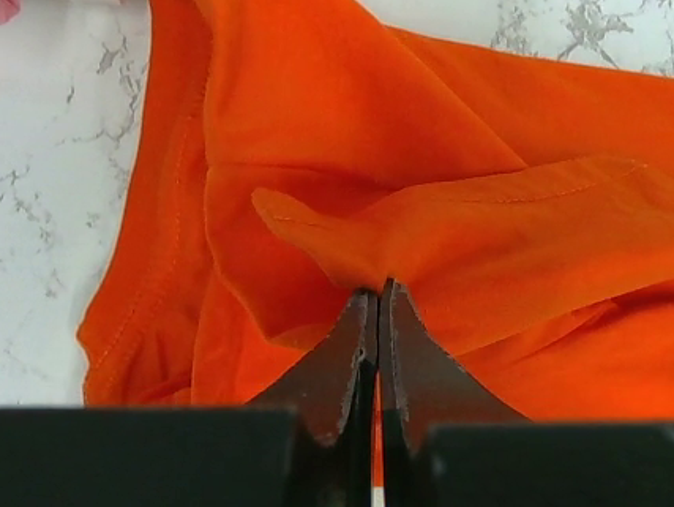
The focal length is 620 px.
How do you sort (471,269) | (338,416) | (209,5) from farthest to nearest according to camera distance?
1. (209,5)
2. (471,269)
3. (338,416)

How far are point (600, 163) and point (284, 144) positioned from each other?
0.137 meters

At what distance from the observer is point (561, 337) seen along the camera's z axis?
0.276m

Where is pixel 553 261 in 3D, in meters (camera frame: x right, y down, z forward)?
(0.073, 0.003, 0.204)

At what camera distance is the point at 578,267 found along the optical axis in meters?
0.206

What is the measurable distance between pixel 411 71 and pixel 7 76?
0.173m

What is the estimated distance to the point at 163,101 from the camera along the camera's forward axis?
265mm

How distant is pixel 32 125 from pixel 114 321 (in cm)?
9.1

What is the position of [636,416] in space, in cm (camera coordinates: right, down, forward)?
(14.0, 7.6, 28.2)

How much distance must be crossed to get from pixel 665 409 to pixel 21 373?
0.288 m

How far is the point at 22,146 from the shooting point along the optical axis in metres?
0.271

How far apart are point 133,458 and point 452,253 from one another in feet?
0.556

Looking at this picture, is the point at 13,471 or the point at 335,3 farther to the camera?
the point at 335,3

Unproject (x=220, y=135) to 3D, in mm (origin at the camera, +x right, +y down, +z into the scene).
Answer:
(-43, -44, 232)

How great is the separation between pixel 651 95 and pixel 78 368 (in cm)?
28.9

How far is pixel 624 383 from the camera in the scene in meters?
0.282

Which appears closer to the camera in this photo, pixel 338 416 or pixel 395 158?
pixel 338 416

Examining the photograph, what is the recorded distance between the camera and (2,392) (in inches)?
10.65

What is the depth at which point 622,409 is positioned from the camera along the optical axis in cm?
28.2

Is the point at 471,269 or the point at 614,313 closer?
the point at 471,269

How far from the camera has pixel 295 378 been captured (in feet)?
0.300

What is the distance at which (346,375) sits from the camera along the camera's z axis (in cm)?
9.2

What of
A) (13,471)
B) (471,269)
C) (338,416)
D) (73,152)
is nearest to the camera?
(13,471)
